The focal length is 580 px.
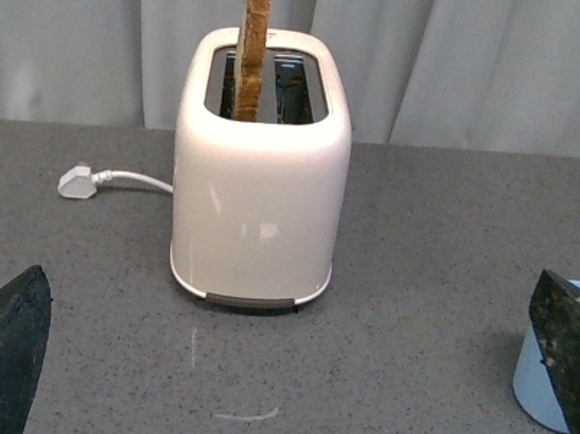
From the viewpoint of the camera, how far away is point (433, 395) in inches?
17.43

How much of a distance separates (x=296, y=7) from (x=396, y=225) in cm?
27.3

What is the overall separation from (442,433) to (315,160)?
209 millimetres

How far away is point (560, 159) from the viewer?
0.76 m

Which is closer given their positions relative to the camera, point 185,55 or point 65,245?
point 65,245

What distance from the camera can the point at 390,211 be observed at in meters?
0.63

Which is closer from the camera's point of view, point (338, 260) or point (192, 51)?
point (338, 260)

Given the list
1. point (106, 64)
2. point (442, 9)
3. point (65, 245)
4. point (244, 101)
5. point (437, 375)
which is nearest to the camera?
point (244, 101)

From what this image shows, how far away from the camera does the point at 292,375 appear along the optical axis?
1.445ft

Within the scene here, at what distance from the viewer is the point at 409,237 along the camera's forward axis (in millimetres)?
594

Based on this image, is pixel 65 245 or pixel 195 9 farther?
pixel 195 9

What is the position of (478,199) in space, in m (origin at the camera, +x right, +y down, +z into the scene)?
(0.208, -0.020, 0.663)

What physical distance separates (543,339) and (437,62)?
615 mm

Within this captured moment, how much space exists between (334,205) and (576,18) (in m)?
0.41

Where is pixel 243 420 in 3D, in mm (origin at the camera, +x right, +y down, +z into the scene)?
(-33, 140, 405)

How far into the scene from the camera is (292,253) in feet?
1.46

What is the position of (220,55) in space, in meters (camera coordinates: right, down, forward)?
(-0.061, -0.141, 0.493)

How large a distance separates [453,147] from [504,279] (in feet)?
0.79

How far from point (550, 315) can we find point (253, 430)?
33.4cm

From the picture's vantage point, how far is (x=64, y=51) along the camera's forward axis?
0.66 meters

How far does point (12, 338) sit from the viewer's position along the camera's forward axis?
0.08m

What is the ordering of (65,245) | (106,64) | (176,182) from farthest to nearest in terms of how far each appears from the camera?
1. (106,64)
2. (65,245)
3. (176,182)

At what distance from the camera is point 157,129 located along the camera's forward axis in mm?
720
